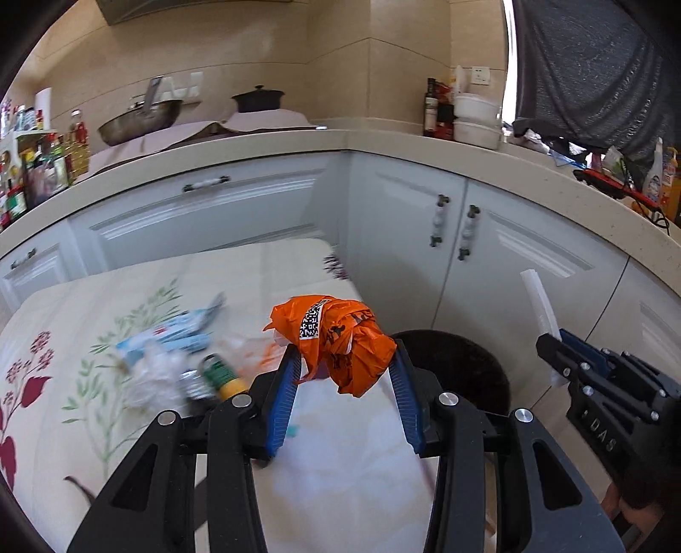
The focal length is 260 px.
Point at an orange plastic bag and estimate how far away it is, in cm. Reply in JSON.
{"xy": [339, 333], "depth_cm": 9.6}
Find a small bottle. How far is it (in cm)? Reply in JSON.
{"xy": [431, 98], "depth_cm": 70.1}
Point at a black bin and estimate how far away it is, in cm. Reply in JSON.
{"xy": [464, 367], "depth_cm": 47.9}
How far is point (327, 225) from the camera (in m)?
0.806
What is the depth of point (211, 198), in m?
0.558
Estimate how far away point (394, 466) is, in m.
0.144
